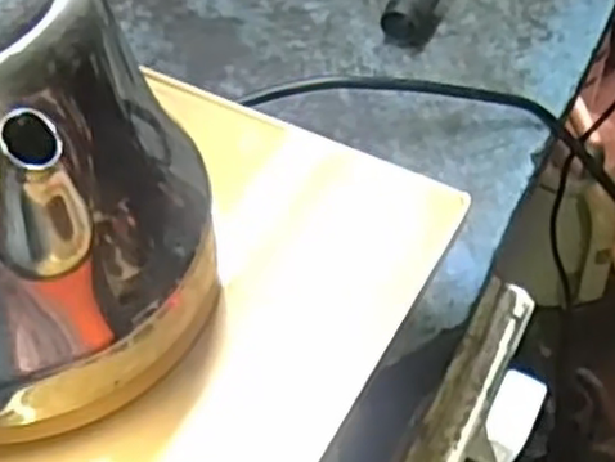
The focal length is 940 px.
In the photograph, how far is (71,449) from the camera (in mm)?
331

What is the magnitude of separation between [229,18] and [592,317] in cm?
94.3

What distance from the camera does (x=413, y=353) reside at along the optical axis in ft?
1.328

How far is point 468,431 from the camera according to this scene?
1.367ft

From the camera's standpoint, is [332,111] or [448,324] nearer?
[448,324]

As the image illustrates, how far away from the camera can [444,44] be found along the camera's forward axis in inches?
21.17

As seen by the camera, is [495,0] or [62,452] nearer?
[62,452]

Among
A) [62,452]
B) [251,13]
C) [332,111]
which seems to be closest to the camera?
[62,452]

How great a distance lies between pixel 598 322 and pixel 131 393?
1.109 m

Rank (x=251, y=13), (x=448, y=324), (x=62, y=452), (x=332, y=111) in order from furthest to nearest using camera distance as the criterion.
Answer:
(x=251, y=13) > (x=332, y=111) > (x=448, y=324) > (x=62, y=452)

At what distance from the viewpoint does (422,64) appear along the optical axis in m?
0.527

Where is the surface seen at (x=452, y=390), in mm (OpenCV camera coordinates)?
(66, 73, 428)

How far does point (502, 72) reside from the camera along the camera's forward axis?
52.1 cm

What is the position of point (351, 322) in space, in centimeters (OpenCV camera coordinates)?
(1.7, 3.5, 36.3)

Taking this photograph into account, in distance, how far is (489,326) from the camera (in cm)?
44.7

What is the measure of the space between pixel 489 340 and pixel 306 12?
0.232 metres

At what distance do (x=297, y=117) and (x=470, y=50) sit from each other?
11.1 centimetres

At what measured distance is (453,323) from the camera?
1.369 feet

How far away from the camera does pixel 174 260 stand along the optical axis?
320 millimetres

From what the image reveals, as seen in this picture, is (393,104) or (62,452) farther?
(393,104)

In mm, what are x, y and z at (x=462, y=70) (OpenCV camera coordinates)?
(86, -89, 522)

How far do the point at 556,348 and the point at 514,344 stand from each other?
93.8cm

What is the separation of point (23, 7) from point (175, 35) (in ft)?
0.993
